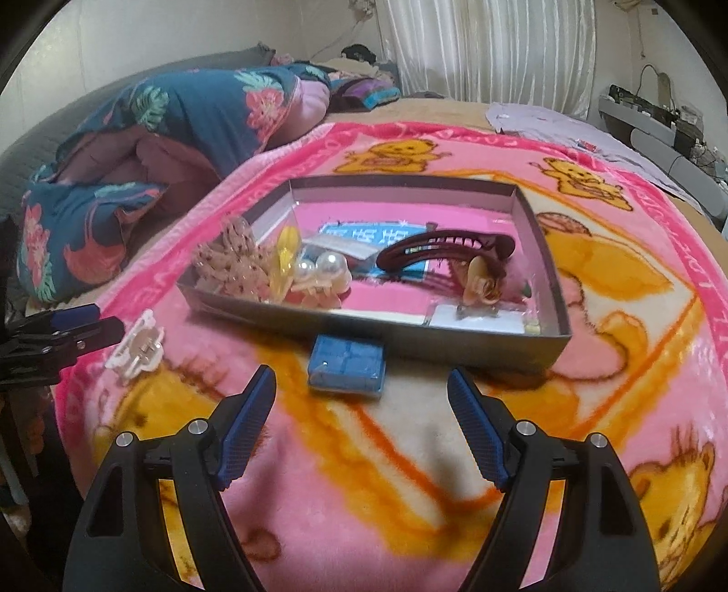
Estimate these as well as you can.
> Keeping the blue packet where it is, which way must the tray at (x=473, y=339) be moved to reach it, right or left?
left
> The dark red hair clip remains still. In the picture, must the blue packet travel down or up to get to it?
up
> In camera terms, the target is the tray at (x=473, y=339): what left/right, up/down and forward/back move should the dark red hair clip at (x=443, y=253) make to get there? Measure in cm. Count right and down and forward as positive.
[0.0, 5.5, -5.5]
